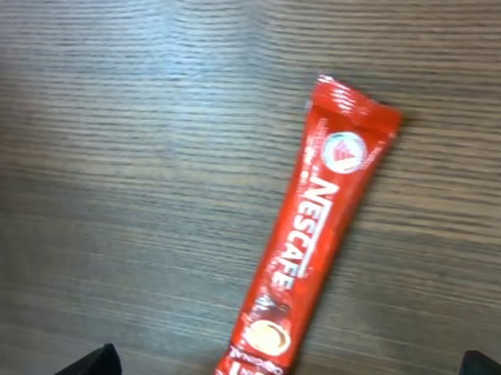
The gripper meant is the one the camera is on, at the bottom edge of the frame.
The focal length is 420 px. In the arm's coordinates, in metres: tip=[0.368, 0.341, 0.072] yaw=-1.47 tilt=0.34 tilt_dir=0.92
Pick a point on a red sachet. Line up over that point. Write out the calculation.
Red sachet: at (350, 128)
Spot straight below the gripper: (339, 262)
Error right in the picture ≈ 0.004 m
Error up in the picture ≈ 0.054 m
Picture right, in the arm's axes = (cos(yaw), sin(yaw)) = (cos(-1.47), sin(-1.47)) = (0.101, -0.995)
Picture up, in the arm's axes = (-sin(yaw), cos(yaw)) = (0.995, 0.101)
Move = error right × picture right + error up × picture up = 0.004 × (0.101, -0.995) + 0.054 × (0.995, 0.101) = (0.054, 0.001) m
Goal = tip + move = (0.368, 0.341) + (0.054, 0.001) = (0.422, 0.342) m
Distance to move = √(0.054² + 0.001²) = 0.054 m
Lined up before the move (within 0.02 m)? 0.054 ≥ 0.02, so no
